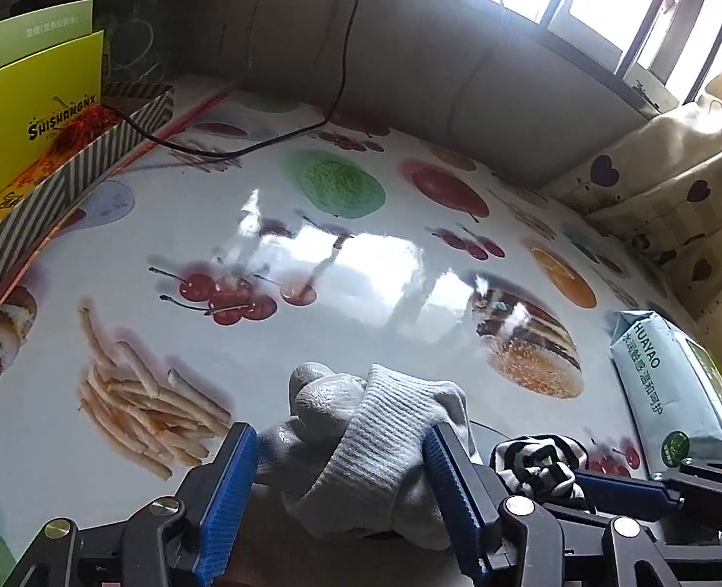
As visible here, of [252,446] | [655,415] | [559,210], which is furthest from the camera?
[559,210]

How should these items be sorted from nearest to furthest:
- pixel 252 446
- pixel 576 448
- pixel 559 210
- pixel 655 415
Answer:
pixel 252 446 < pixel 576 448 < pixel 655 415 < pixel 559 210

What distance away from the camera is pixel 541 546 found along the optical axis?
0.186 ft

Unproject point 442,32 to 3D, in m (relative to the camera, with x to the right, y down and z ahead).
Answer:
(0.111, -0.347, 0.412)

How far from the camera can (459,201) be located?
35.2 cm

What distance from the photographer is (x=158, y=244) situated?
0.612 ft

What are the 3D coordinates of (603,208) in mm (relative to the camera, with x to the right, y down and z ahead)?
(372, -140, 492)

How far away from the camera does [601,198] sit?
0.483m

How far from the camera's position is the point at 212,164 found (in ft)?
0.851

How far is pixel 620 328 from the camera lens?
0.259m

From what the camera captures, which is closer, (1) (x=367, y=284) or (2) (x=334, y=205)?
(1) (x=367, y=284)

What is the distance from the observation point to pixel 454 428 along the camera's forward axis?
12.2 cm

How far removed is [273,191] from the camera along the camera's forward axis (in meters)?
0.256

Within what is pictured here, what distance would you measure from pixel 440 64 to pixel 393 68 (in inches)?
2.52

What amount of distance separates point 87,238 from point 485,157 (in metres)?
0.509

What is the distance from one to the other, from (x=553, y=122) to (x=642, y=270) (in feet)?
0.827

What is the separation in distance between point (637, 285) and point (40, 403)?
579 millimetres

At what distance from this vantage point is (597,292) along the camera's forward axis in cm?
33.4

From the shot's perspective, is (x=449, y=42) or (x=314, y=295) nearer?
(x=314, y=295)

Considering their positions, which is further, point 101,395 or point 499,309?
point 499,309

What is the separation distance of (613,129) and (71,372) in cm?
66.5

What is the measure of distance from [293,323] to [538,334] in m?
0.168

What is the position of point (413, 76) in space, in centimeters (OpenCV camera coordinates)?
(7.3, -29.4, 45.3)
